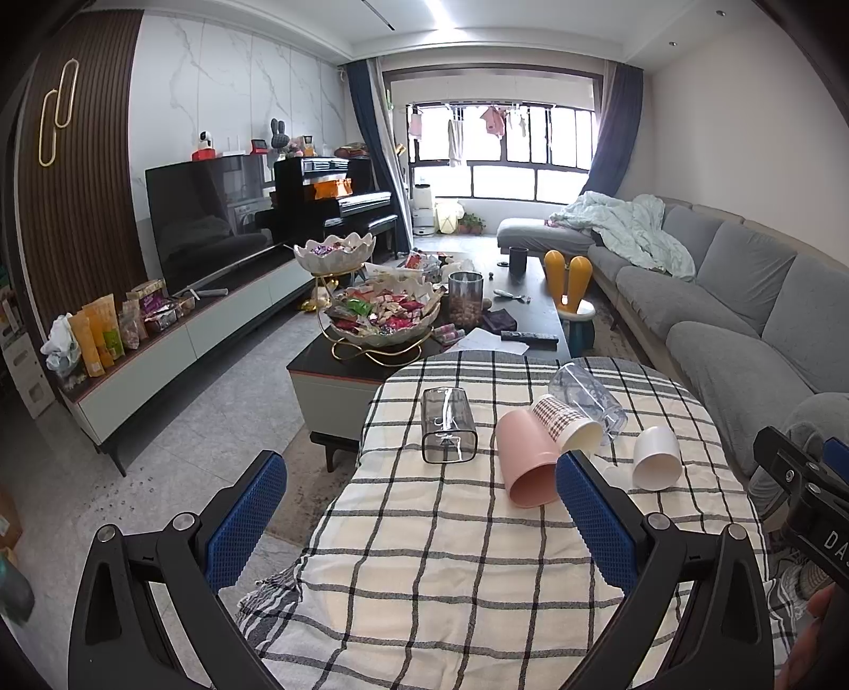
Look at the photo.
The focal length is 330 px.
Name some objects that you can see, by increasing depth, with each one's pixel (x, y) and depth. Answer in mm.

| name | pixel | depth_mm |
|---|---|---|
| white cup | [657, 466] | 301 |
| pink cup | [528, 456] | 317 |
| patterned paper cup | [570, 429] | 347 |
| clear plastic cup | [572, 384] | 426 |
| clear plastic cup | [449, 434] | 428 |
| black remote control | [528, 338] | 832 |
| glass jar | [465, 289] | 861 |
| black television | [203, 212] | 1423 |
| black piano | [296, 216] | 2188 |

